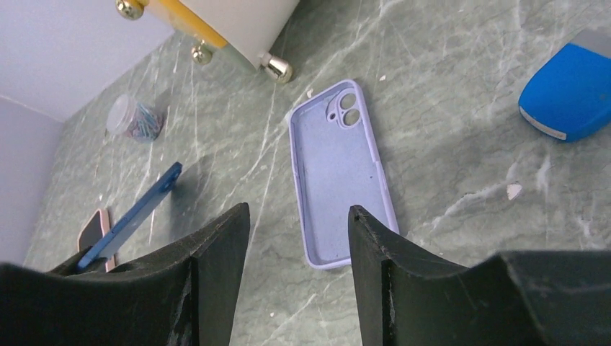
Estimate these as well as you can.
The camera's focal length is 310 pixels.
- estimated 3D distance, the point at (156, 39) to the point at (448, 238) (inches): 23
- camera-to-point at (156, 39) distance (inches): 22
- lens-to-phone case at (339, 173) distance (inches): 10
- viewer distance to the point at (259, 280) (inches): 11
- the point at (42, 266) z-depth (inches): 24
- the point at (492, 51) depth value (inches): 9
- the point at (519, 162) depth from viewpoint (inches): 7
